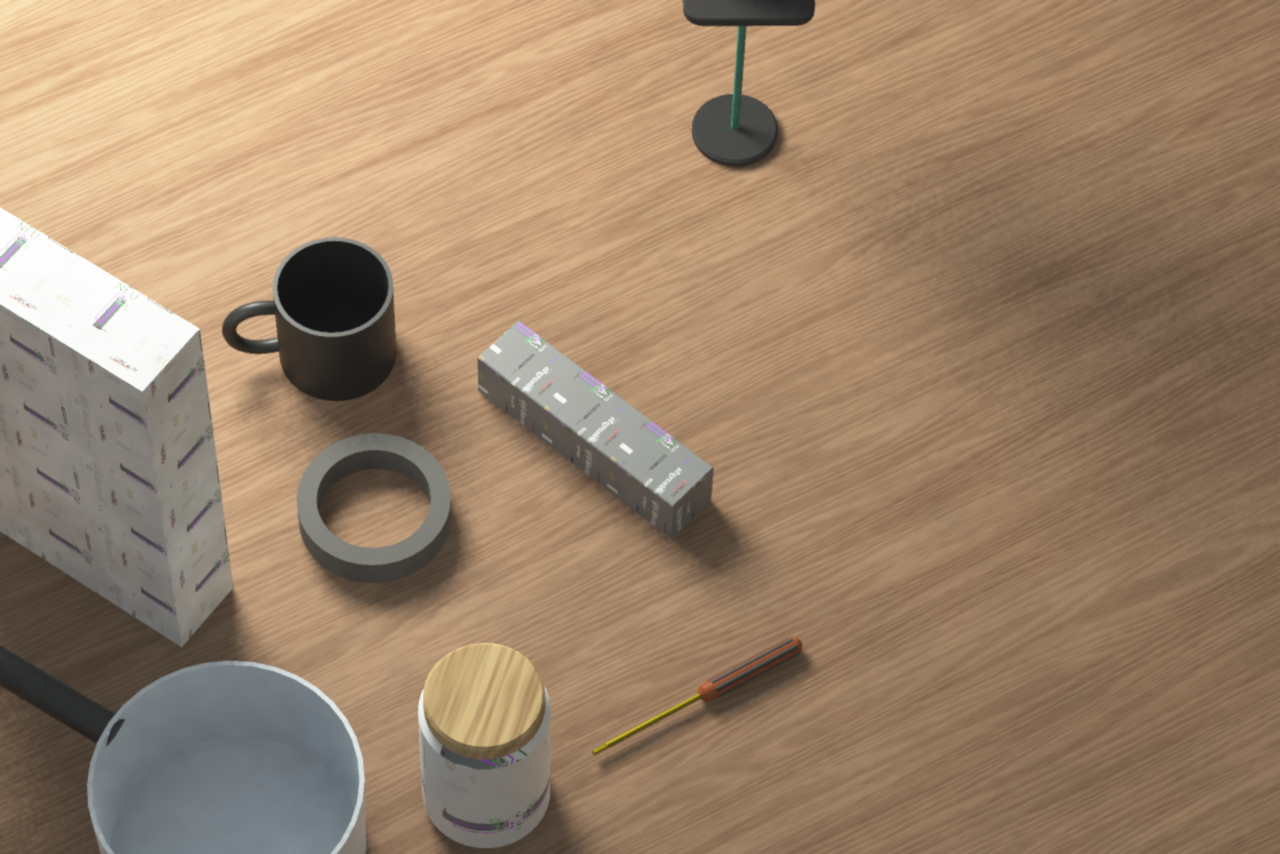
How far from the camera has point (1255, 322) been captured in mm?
2744

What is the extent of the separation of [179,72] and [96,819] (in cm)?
65.1

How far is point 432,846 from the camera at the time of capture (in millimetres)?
2515

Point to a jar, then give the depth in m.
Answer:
(485, 745), 2.404 m

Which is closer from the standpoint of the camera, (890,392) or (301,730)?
(301,730)

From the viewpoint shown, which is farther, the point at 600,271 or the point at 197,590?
the point at 600,271

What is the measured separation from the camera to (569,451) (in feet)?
8.73

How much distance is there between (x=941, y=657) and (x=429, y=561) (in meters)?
0.34

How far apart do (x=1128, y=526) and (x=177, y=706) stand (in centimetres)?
64.9

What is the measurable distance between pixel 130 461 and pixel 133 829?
25.5cm

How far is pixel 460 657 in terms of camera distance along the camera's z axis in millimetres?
2436

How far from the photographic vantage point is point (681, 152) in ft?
9.22

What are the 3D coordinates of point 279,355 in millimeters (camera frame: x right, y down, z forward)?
(-246, -49, 2700)

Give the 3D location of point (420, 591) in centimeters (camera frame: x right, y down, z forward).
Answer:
(-14.5, 10.9, 261.5)

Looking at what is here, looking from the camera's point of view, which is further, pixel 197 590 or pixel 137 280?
pixel 137 280

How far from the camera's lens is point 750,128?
2.81 m

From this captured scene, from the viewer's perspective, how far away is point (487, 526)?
2.64m

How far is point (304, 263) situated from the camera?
8.785 ft
